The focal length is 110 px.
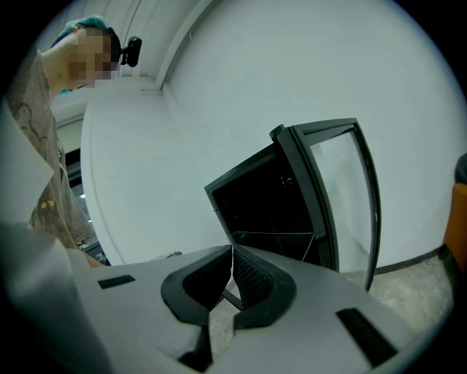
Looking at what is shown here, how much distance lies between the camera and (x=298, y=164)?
174 millimetres

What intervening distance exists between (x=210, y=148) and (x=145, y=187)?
0.653 meters

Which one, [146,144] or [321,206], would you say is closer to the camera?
[321,206]

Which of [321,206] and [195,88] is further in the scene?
[195,88]

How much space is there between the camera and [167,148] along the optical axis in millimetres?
1000

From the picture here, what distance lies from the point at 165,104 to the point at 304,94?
62.10 inches

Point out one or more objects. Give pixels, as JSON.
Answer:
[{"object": "open glass door", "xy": [343, 198]}]

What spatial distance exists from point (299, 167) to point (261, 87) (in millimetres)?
653

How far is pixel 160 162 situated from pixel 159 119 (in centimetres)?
58.3

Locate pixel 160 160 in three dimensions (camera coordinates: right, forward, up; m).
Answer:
(-0.697, 0.916, 0.253)

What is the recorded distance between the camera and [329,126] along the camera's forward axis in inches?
7.31

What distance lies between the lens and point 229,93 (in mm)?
650

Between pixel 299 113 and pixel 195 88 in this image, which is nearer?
pixel 299 113

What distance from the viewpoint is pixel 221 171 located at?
0.908 meters

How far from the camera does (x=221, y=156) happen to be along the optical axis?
2.841ft

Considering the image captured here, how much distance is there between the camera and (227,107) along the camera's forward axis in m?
0.707

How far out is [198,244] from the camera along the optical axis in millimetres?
911

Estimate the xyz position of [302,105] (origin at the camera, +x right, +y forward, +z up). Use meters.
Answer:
(0.349, 0.427, 0.411)
